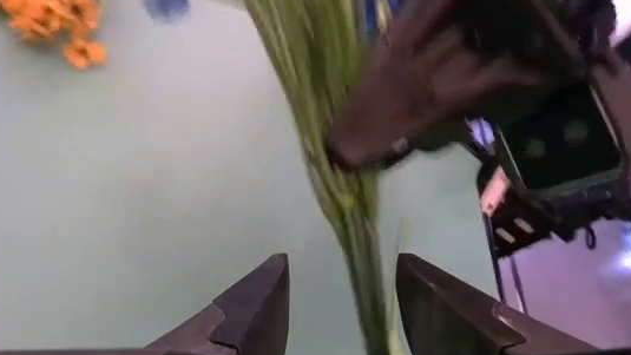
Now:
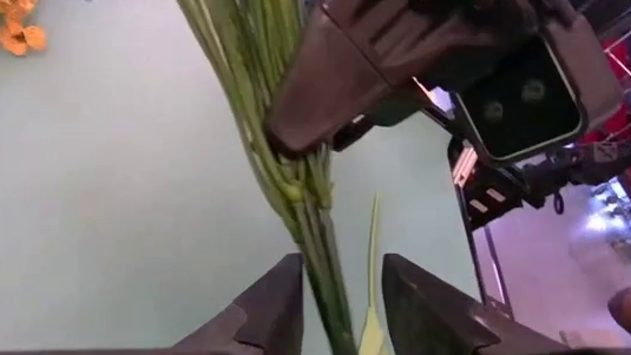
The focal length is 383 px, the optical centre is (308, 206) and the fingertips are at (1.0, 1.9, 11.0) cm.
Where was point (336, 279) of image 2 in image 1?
[376, 287]
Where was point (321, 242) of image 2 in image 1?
[366, 251]
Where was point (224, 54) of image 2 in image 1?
[297, 79]
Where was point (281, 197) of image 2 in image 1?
[333, 205]
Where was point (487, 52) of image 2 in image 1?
[533, 91]
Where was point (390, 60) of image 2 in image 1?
[443, 91]
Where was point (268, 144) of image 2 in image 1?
[326, 157]
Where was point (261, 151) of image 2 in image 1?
[319, 163]
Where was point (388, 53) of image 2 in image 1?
[442, 84]
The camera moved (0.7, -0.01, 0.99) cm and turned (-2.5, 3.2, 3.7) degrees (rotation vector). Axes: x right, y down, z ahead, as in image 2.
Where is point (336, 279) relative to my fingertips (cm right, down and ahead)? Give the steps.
Match in image 1: (376, 287)
Lens distortion: small
Without the rotation = (376, 287) rotated by (2.5, -3.2, -3.7) degrees = (358, 265)
Disparity in x = 358 - 336 = 22 px
Pixels from centre = 358 - 308 = 50 px
Depth = (focal length × move right - pixels from centre × move ahead) / disparity = (383 × 0.7 - 50 × 0.99) / 22 = (268.1 - 49.5) / 22 = 218.6 / 22 = 9.9 cm
Right of the camera = (x - centre x) × depth / focal length = (336 - 308) × 9.9 / 383 = 0.7 cm
Down from the camera = (y - centre y) × depth / focal length = (279 - 206) × 9.9 / 383 = 1.9 cm
Offset = (right, down, depth) - fingertips = (0.7, 1.9, 9.9) - (1.0, 1.9, 11.0) = (-0.3, 0.0, -1.1) cm
Would the fingertips close on that exact spot? yes
